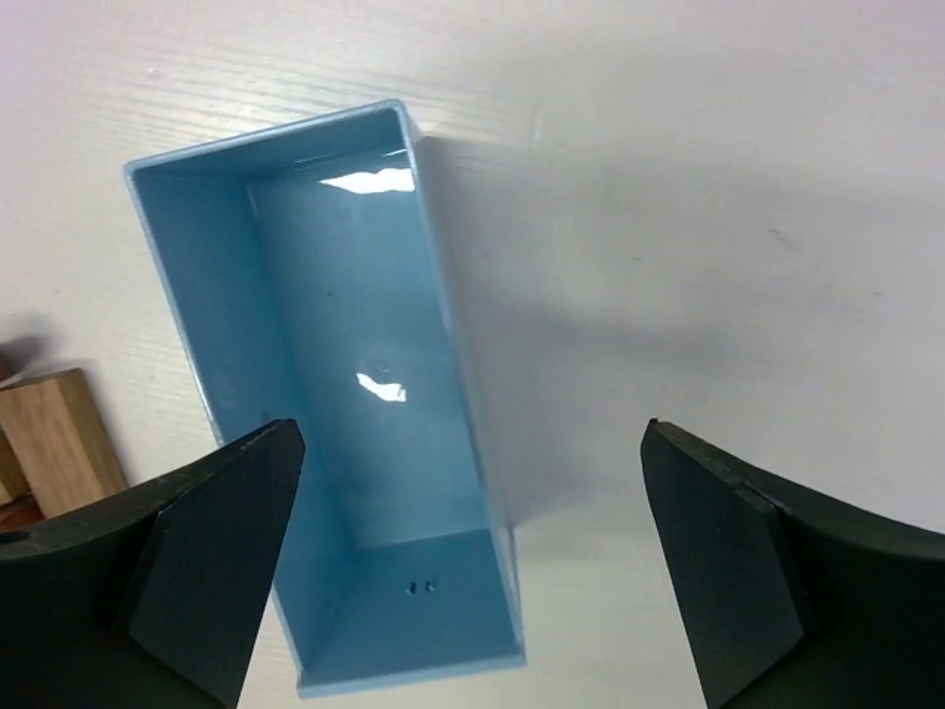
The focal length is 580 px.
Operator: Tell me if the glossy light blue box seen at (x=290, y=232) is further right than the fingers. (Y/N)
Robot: N
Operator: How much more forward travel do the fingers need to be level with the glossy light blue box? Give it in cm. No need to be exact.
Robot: 10 centimetres
